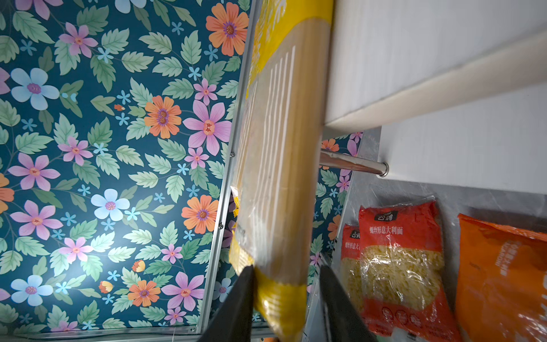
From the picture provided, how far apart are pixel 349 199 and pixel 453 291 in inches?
12.72

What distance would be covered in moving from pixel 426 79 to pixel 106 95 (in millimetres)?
662

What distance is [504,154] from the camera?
0.239m

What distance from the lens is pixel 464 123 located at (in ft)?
0.938

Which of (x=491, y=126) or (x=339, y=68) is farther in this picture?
(x=491, y=126)

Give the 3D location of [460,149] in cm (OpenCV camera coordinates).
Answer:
(25.8, -2.2, 28.5)

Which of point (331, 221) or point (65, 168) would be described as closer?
point (65, 168)

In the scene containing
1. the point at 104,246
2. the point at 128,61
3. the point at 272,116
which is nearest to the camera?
the point at 272,116

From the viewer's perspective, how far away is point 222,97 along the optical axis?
21.31 inches

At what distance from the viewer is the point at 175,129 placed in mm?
527

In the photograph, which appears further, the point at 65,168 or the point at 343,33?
the point at 65,168

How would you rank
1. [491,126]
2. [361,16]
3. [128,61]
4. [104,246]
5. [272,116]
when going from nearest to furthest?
1. [361,16]
2. [272,116]
3. [491,126]
4. [128,61]
5. [104,246]

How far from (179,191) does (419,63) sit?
62.9cm

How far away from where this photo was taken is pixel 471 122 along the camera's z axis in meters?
0.277

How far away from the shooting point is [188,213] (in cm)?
58.1

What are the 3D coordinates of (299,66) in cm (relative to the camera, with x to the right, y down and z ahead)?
(0.5, -3.7, 7.8)

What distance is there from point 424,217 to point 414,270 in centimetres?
8.9

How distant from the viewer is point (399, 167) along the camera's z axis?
0.382 metres

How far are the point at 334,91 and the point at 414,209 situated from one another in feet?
1.281

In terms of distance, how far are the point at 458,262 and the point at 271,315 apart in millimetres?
398

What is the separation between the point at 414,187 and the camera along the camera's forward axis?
1.366ft

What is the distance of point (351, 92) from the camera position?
0.066 metres

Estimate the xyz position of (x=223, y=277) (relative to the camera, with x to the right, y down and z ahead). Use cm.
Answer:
(-21.5, 36.0, 65.1)
